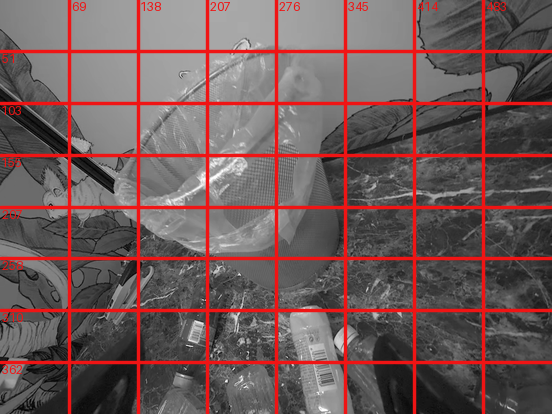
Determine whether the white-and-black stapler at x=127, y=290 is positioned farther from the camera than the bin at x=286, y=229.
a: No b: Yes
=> b: Yes
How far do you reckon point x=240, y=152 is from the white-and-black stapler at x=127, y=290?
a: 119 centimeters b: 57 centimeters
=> b: 57 centimeters
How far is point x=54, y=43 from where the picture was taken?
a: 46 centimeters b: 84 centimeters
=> a: 46 centimeters
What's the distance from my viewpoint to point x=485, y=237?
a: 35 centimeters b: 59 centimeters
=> a: 35 centimeters
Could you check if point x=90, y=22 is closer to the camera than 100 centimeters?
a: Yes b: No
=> a: Yes
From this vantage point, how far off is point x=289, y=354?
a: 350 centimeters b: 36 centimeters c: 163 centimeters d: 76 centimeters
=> b: 36 centimeters
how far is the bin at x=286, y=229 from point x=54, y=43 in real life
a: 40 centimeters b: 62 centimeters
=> b: 62 centimeters
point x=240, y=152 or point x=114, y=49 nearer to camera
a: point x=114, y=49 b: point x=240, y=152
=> b: point x=240, y=152
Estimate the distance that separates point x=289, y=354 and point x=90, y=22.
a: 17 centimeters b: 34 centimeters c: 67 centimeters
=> c: 67 centimeters
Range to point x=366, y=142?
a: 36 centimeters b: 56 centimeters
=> b: 56 centimeters
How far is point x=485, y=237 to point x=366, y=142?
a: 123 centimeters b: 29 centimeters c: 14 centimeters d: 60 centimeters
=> b: 29 centimeters
